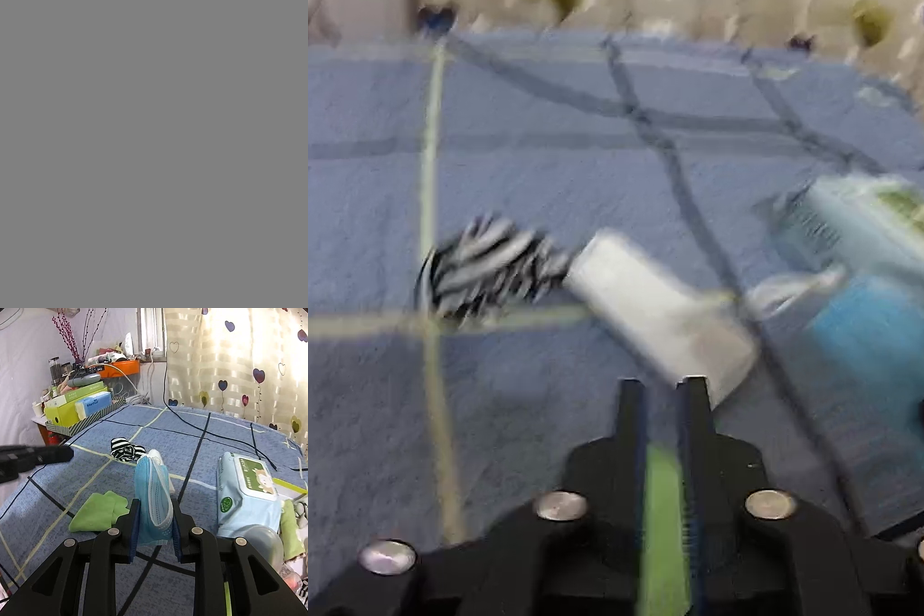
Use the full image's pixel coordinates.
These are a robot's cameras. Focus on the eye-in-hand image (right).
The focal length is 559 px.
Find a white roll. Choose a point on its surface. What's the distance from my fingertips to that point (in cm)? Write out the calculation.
Where the fingertips would meet: at (659, 397), depth ≈ 13.1 cm
White roll: at (661, 312), depth ≈ 26.9 cm
Forward = object depth - fingertip depth = 26.9 - 13.1 = 13.8 cm
Right of the fingertips ≈ 0.1 cm
Down from the fingertips ≈ -0.5 cm
Distance = √(forward² + right² + down²) = √(13.8² + 0.1² + (-0.5)²) = 13.8 cm
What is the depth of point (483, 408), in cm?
22.7
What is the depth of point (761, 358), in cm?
28.5
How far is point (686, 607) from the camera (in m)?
0.176
